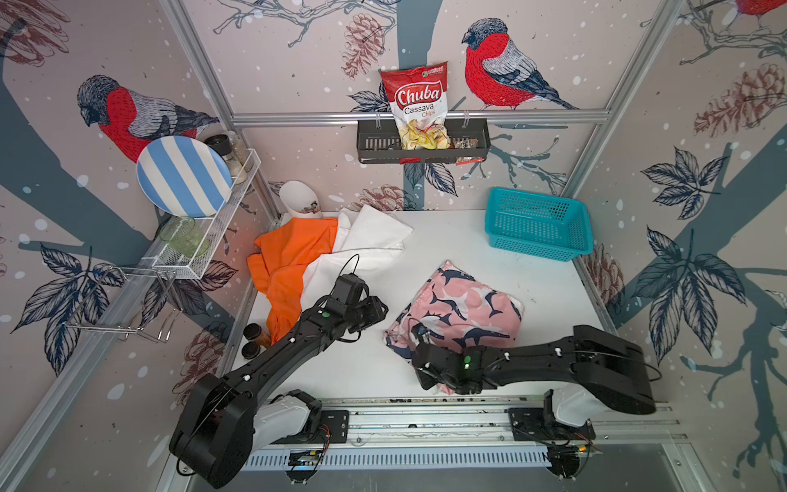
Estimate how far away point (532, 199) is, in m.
1.16
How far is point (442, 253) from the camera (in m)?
1.10
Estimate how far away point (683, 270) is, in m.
0.73
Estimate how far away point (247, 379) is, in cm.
44.7
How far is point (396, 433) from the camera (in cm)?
74.3
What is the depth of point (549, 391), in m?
0.67
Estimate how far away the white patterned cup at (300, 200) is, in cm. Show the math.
Edges: (289, 212), (311, 189)
Physical size ~ 12.1 cm
Apparent size = sqrt((311 - 289)**2 + (212 - 189)**2) = 32 px
Focal length ~ 300 px
Distance from the camera = focal length * physical size / apparent size = 300 * 12.1 / 32 = 113.4 cm
